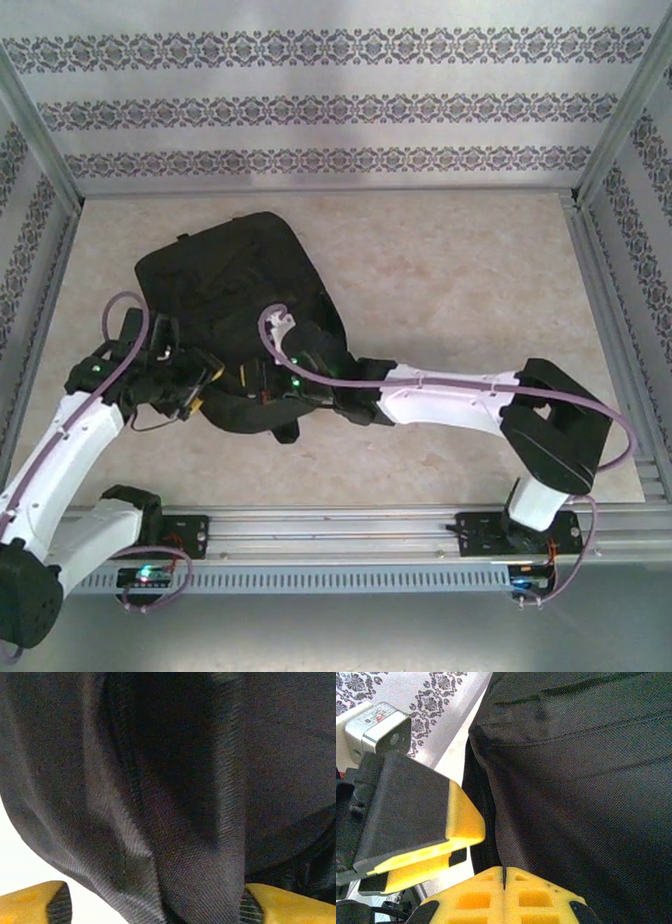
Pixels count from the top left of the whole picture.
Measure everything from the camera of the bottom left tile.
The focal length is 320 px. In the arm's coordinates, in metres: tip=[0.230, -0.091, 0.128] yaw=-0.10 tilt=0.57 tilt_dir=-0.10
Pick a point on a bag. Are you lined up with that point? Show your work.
Bag: pixel (290, 703)
Going straight down, the gripper lands at: (44, 763)
Offset right in the picture ≈ 0.107 m
Offset up in the picture ≈ 0.035 m
Picture right, in the arm's axes = (cos(yaw), sin(yaw)) = (cos(-0.10), sin(-0.10)) = (0.995, -0.100)
Picture up, in the arm's axes = (-sin(yaw), cos(yaw)) = (0.100, 0.995)
Move = offset right · picture right + offset up · picture up = 0.107 · (0.995, -0.100) + 0.035 · (0.100, 0.995) = (0.110, 0.024) m
New position = tip + move = (0.230, -0.091) + (0.110, 0.024) = (0.340, -0.067) m
Distance to move = √(0.110² + 0.024²) = 0.113 m
Lined up (within 0.02 m)? 0.113 ≥ 0.02, so no
